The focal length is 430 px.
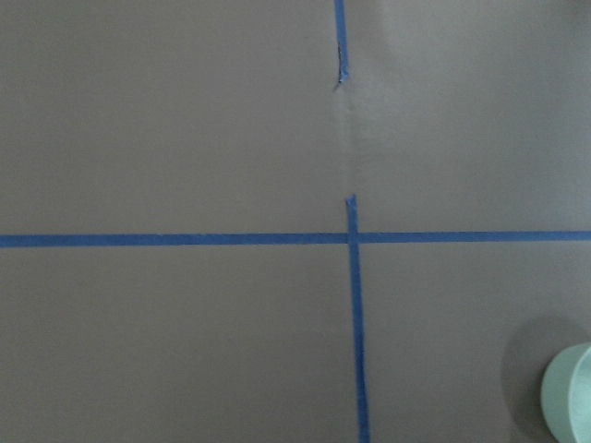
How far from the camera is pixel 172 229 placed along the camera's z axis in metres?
0.353

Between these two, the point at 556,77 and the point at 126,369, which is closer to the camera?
the point at 126,369

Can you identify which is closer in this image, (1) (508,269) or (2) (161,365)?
(2) (161,365)

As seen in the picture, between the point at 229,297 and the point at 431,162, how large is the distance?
0.233m

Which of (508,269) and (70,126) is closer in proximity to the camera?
(70,126)

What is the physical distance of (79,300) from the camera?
326 mm

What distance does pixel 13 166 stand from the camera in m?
0.335

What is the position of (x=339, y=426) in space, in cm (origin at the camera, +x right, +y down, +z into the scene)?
(3.5, 16.5, 35.0)

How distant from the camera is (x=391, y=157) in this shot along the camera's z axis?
1.353 feet

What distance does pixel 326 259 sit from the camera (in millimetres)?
377

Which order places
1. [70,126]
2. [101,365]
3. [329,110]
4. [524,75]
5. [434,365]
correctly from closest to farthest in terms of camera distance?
[101,365], [70,126], [434,365], [329,110], [524,75]

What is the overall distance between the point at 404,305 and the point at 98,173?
0.284 metres

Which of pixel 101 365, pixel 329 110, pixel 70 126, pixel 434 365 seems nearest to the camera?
pixel 101 365

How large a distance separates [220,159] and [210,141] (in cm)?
1.8

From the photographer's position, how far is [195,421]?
0.327 metres

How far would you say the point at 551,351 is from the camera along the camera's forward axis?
0.409 m

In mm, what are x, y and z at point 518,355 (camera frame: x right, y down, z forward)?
(207, 123, 400)

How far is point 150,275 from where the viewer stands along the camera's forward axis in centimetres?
34.1

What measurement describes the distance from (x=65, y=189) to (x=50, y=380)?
0.473 feet

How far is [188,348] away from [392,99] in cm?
29.9

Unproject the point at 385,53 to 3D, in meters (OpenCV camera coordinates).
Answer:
(0.091, -0.174, 0.436)

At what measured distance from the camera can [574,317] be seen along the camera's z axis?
421 millimetres

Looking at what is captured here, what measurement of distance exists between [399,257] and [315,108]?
159mm
